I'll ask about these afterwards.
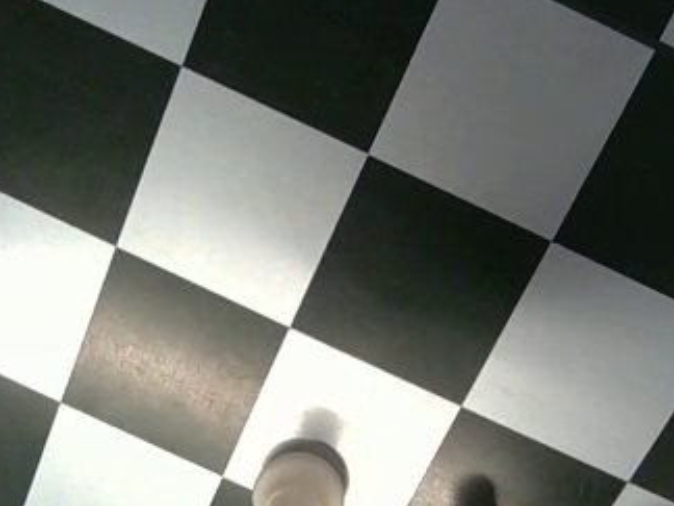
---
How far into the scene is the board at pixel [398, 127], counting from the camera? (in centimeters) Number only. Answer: 12.5
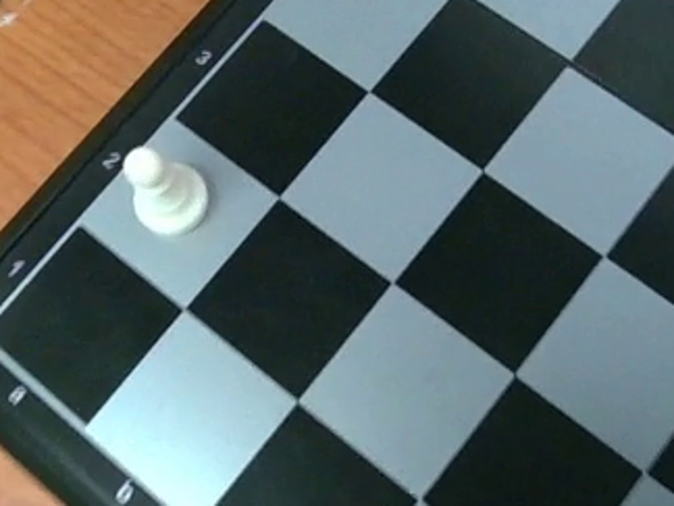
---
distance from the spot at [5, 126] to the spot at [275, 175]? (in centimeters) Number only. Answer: 7.8
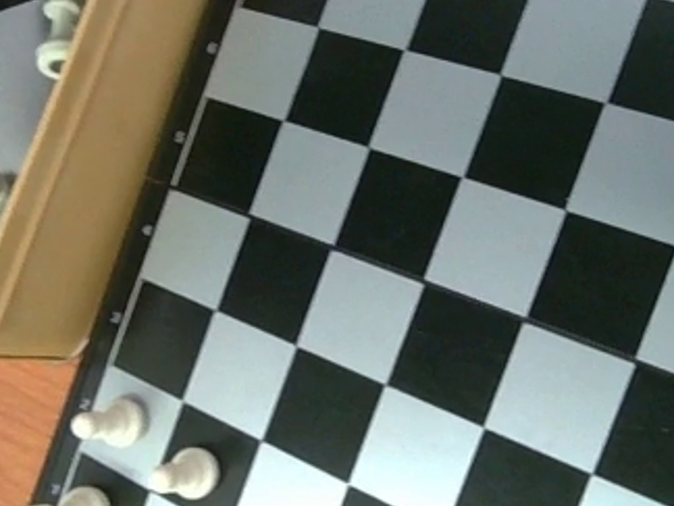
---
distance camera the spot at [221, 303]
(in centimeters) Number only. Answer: 26.5
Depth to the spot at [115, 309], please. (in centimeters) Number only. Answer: 28.2
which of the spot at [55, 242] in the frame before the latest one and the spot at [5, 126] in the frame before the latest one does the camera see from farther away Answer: spot at [5, 126] in the frame before the latest one
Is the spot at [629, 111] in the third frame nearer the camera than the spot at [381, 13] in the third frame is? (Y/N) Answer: Y.
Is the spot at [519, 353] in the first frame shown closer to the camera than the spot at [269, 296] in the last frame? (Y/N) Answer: Y.
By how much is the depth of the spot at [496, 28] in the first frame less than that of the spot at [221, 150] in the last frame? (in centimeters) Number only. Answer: 15.3
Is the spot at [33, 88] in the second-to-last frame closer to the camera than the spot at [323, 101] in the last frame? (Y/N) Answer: Y.
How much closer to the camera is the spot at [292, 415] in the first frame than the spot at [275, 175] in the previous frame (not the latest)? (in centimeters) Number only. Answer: 4.3
